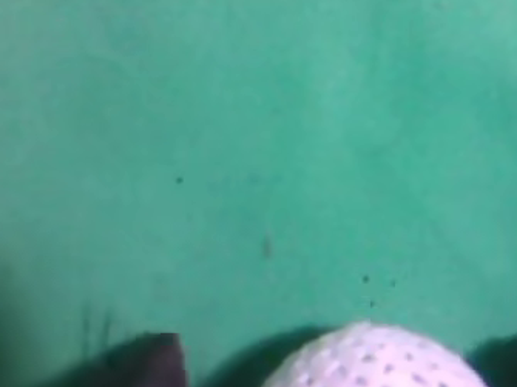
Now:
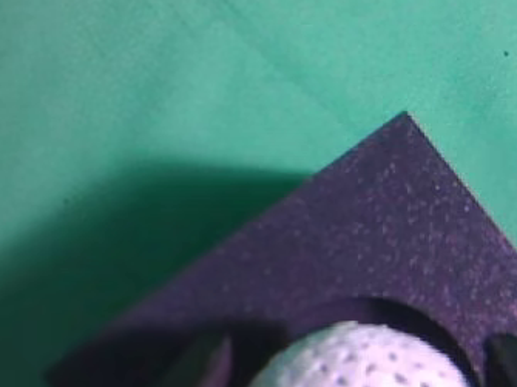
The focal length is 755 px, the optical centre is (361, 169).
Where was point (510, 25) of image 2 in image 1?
out of view
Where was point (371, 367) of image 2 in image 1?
moved
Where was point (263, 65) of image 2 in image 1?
out of view
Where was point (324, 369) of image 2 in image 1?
moved
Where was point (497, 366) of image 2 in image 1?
on the gripper
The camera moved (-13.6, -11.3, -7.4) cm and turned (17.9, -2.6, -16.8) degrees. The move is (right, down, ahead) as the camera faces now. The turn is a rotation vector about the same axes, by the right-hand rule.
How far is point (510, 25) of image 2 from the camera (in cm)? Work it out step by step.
In image 1: out of view, so can't triangulate
Estimated depth ≈ 24.3 cm
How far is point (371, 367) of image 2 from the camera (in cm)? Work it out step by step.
In image 1: it moved, so can't triangulate
Estimated depth ≈ 10.0 cm
